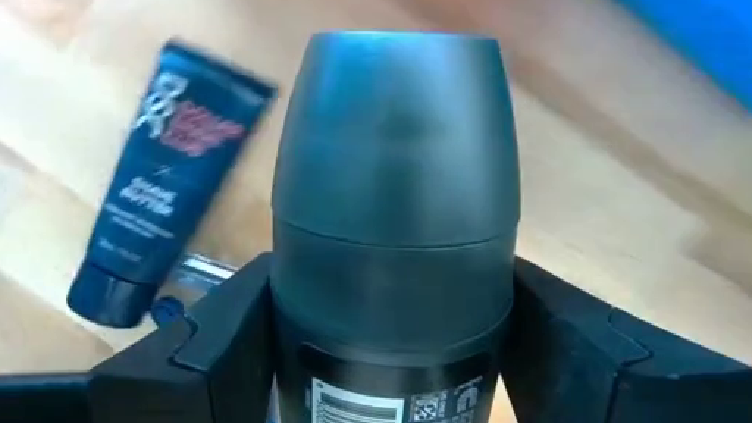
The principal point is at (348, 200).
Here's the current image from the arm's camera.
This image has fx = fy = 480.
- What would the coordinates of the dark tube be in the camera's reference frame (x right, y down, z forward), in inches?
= -2.6, -0.2, 6.7
